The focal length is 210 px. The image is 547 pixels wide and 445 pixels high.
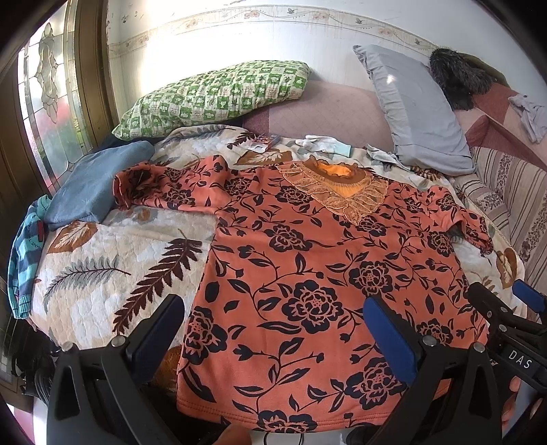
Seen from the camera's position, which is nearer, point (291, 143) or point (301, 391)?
point (301, 391)

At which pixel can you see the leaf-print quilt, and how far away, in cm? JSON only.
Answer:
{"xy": [103, 267], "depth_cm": 27.4}

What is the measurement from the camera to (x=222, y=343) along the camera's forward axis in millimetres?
213

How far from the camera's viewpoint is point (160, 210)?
0.381 meters

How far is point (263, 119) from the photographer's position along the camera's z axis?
635 mm

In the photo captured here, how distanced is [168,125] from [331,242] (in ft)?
2.040

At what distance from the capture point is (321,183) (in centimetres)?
44.9

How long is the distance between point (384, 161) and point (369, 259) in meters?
0.426

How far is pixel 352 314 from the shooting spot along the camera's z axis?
9.48 inches

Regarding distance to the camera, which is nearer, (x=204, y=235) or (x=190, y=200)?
(x=204, y=235)

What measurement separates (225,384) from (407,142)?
0.706 m

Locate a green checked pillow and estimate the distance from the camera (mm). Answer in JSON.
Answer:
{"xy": [212, 92], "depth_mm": 522}

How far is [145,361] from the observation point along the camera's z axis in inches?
2.56

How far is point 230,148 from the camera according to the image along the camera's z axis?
1.863 ft

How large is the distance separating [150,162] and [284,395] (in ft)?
2.102

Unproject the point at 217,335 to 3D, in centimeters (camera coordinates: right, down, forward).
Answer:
(-6.4, 11.5, 21.8)

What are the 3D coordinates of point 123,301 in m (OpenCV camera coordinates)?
(-0.218, 0.095, 0.239)

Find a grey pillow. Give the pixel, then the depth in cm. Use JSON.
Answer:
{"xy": [414, 110], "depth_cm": 47.4}

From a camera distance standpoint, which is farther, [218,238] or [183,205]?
[183,205]

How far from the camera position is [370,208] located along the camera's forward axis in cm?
41.4
